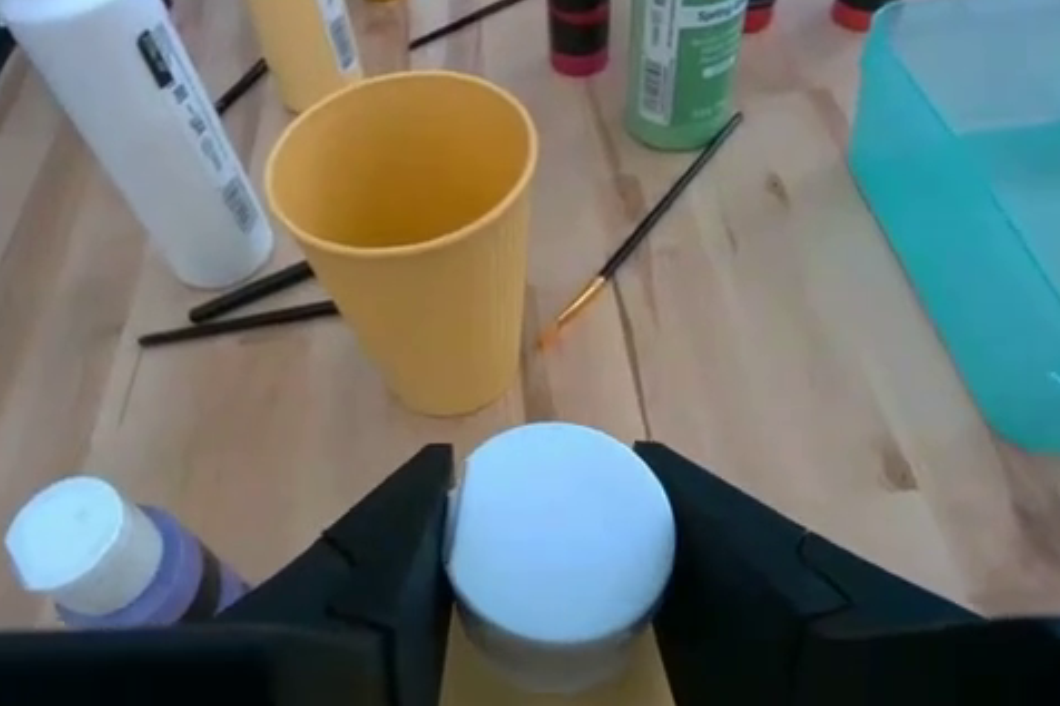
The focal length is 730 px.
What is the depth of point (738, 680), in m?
0.073
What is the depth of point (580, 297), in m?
0.306
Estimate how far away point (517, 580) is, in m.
0.081
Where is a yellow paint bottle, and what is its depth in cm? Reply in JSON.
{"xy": [557, 546], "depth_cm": 8.3}
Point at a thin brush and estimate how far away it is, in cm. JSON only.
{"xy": [644, 228], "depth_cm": 32.5}
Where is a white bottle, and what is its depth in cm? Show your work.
Location: (143, 99)
Opposite edges: (90, 147), (196, 74)
Size in pixels = √((196 - 90)² + (147 - 74)²) = 129 px
Physical size ≈ 4.9 cm
Distance from the camera = focal length × physical size / size in pixels = 730 × 4.9 / 129 = 27.7 cm
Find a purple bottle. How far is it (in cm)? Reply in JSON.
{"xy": [114, 569], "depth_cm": 16.1}
